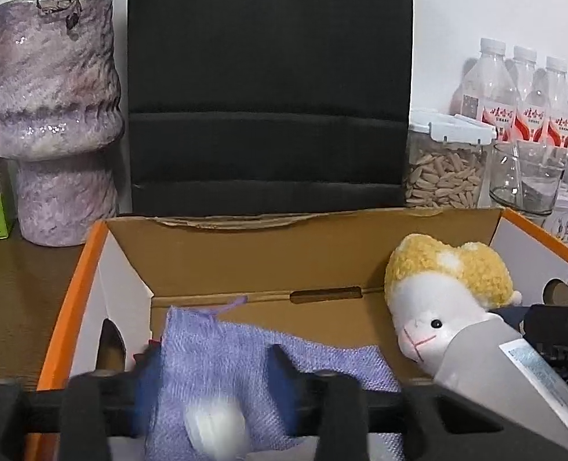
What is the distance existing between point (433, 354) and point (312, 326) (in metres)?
0.098

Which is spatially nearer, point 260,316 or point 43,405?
point 43,405

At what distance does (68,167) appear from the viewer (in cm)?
36.4

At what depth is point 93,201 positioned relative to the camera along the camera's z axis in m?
0.393

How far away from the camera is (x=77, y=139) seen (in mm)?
343

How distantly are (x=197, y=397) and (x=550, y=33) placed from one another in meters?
0.641

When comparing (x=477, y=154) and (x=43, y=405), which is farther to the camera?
(x=477, y=154)

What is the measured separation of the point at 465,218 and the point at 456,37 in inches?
11.01

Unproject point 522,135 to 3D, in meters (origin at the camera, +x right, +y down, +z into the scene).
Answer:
(0.309, -0.122, 0.486)

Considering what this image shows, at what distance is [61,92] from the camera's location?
32.1 cm

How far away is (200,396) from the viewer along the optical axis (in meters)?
0.183

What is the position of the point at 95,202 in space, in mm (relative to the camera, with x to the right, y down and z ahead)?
(-183, -29, 395)

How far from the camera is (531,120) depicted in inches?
18.95

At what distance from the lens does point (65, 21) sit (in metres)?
0.304

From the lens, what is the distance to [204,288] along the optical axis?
0.311 m

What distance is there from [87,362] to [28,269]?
231mm

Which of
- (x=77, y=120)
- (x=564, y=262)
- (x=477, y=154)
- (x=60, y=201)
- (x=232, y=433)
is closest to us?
(x=232, y=433)

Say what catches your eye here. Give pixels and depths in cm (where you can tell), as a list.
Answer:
- clear plastic bottle (508, 381)
- purple vase (53, 120): 32.8 cm
- small white cap (218, 430): 16.7 cm
- open orange cardboard box (70, 317): 17.0 cm
- purple cloth pouch (218, 357): 20.1 cm
- black paper bag (269, 62): 35.9 cm
